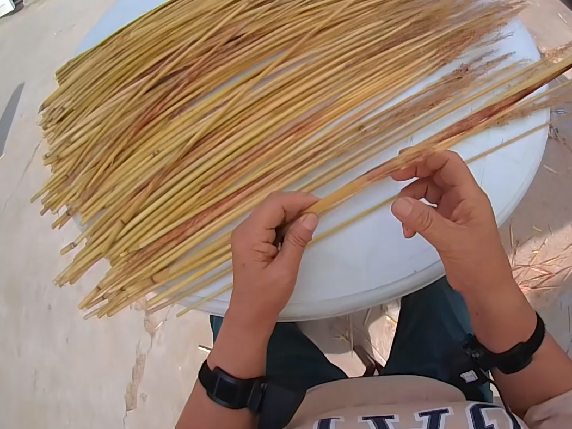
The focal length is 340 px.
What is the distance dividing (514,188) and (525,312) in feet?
0.627

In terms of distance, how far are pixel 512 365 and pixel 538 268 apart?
38.10 inches

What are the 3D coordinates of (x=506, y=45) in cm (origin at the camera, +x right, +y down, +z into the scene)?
(35.5, -28.7, 41.7)

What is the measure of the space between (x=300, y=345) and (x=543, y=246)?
1005 millimetres

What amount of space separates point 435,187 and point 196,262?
0.248 m

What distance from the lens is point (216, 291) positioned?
13.45 inches

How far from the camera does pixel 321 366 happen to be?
0.513 metres

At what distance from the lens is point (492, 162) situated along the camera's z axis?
0.360 metres

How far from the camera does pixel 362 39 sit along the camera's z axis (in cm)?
42.6

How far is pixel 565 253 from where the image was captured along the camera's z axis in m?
0.935

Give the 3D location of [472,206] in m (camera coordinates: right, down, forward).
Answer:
(0.137, -0.005, 0.220)

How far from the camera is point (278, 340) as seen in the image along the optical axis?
55.0 centimetres

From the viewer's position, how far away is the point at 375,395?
14.92 inches

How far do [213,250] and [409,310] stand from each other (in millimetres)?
373

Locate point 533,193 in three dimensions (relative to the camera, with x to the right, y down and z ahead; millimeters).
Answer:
(931, -72, 1019)

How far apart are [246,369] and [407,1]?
0.570 metres

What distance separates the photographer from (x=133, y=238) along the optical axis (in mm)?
356

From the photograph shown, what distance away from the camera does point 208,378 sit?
0.951 feet
